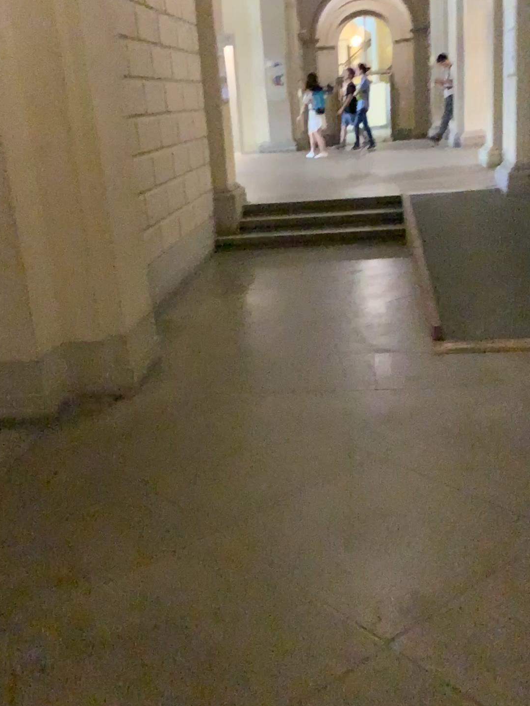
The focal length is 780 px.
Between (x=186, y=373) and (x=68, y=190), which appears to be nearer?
(x=68, y=190)

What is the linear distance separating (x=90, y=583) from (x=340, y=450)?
1.26m

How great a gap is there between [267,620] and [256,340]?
2739mm

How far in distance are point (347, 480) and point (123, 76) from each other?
2680 millimetres

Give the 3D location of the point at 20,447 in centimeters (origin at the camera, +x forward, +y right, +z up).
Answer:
(373, -116, -45)

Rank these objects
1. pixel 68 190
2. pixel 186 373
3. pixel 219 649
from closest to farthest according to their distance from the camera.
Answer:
pixel 219 649 → pixel 68 190 → pixel 186 373

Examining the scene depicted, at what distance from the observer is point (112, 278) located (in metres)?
4.17

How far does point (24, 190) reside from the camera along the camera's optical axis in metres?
3.71

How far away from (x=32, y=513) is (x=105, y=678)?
1069 millimetres

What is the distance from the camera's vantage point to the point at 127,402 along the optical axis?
4.16m

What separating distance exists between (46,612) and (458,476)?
5.28 ft

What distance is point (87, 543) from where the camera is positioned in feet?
9.39

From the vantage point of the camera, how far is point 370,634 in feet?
7.47

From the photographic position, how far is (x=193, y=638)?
232cm

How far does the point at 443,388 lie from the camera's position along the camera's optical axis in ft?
13.2

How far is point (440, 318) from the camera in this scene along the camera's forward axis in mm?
4930

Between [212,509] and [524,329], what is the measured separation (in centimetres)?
255

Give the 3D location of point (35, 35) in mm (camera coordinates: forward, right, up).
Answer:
(3642, -1096, 1515)

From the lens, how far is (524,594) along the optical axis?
94.1 inches

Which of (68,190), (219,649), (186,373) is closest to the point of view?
(219,649)

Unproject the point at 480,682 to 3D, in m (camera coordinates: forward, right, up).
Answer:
(2.07, 0.56, -0.85)

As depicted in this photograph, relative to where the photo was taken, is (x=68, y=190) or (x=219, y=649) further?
(x=68, y=190)
